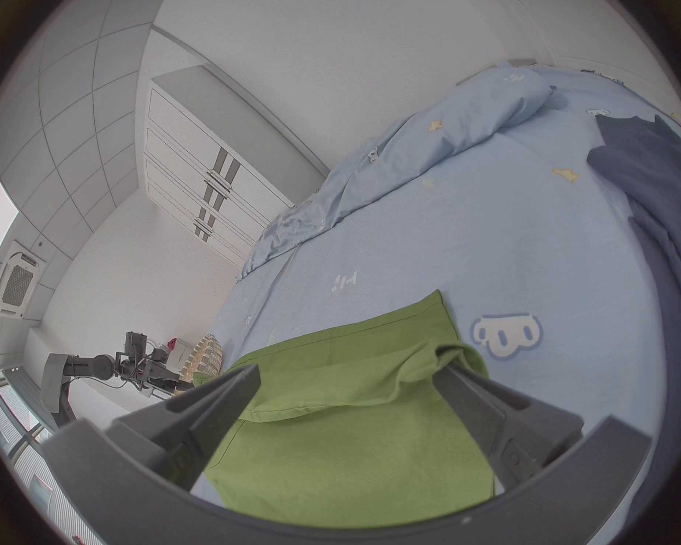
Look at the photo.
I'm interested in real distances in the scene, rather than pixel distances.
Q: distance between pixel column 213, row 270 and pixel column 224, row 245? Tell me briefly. ~0.642 m
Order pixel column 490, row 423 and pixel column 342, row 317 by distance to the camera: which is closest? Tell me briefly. Pixel column 490, row 423, it seems.
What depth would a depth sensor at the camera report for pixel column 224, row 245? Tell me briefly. Its depth is about 2.007 m.
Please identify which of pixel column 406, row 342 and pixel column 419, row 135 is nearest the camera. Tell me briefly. Pixel column 406, row 342, it seems.
